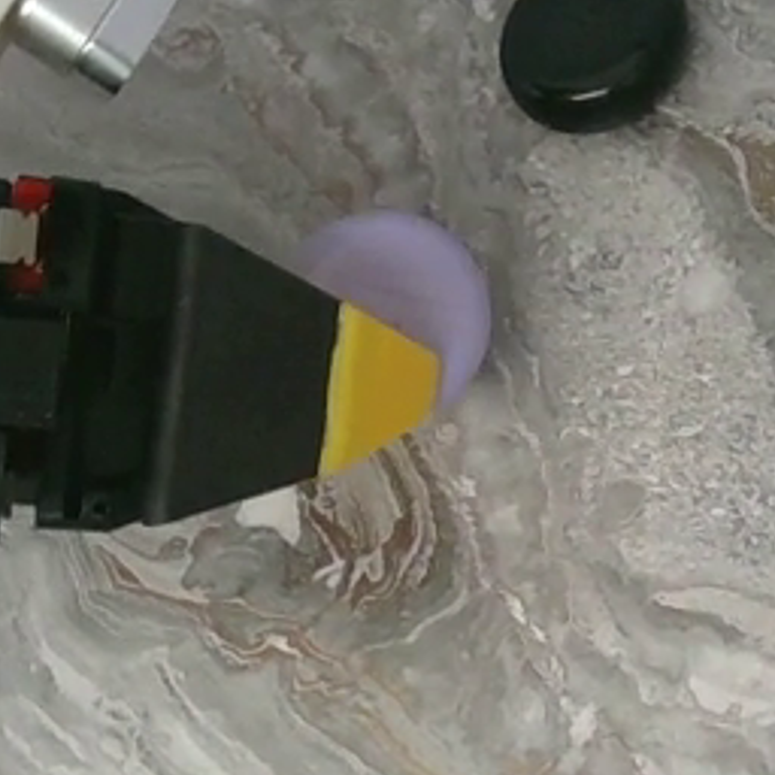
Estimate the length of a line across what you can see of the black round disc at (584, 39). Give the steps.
Actual size ≈ 4.8 cm
Endpoints: (501, 39), (685, 39)
Apparent size = 685 − 501 = 184 px
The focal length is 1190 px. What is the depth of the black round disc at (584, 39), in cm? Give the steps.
Distance = focal length × actual size / apparent size = 1190 × 4.8 / 184 = 31.0 cm
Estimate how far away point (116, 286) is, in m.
0.21
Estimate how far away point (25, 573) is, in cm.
35.1
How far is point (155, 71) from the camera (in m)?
0.38
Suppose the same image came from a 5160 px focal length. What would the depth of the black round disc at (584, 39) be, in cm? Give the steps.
Distance = focal length × actual size / apparent size = 5160 × 4.8 / 184 = 134.6 cm
